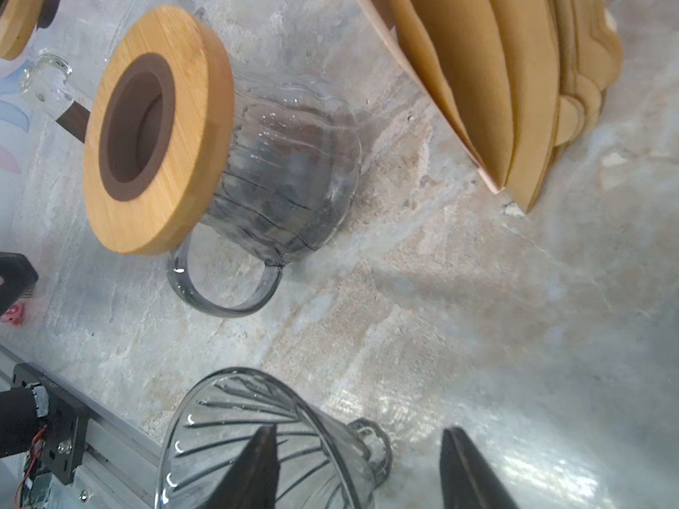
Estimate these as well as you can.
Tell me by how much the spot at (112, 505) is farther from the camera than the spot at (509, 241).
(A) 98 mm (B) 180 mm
(B) 180 mm
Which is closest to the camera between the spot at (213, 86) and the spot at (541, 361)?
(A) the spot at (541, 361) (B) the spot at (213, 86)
(B) the spot at (213, 86)
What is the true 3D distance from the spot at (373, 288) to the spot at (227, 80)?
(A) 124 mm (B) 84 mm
(A) 124 mm
